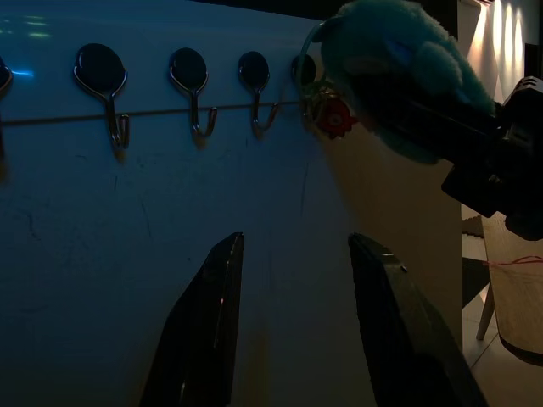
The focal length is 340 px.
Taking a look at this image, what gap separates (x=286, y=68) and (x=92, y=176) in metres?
0.15

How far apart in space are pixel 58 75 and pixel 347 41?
5.49 inches

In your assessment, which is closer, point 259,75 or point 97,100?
point 97,100

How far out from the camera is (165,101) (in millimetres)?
177

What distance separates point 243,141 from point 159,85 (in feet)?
0.20

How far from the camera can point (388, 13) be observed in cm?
16.6

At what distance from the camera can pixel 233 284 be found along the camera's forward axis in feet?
0.29

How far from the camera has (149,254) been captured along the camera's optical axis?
182mm

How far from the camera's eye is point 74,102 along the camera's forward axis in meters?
0.15

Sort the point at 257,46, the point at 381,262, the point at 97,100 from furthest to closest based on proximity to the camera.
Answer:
1. the point at 257,46
2. the point at 97,100
3. the point at 381,262

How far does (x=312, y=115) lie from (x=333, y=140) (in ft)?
0.12

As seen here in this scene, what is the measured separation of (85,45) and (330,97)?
14.7 centimetres

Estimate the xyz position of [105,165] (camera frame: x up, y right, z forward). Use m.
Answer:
(0.019, -0.080, 0.162)

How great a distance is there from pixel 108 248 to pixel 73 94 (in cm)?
7.3

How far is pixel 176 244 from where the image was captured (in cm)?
19.2

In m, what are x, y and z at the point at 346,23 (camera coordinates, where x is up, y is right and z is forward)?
(0.093, 0.039, 0.173)

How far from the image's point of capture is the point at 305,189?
0.856ft

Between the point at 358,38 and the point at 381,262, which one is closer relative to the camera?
the point at 381,262

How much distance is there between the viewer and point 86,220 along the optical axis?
6.30 inches

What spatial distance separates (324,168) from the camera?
273mm

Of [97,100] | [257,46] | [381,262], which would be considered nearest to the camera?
[381,262]

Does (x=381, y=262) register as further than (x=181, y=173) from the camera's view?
No

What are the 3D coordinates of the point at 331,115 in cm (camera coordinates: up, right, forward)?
(6.3, 4.2, 23.9)
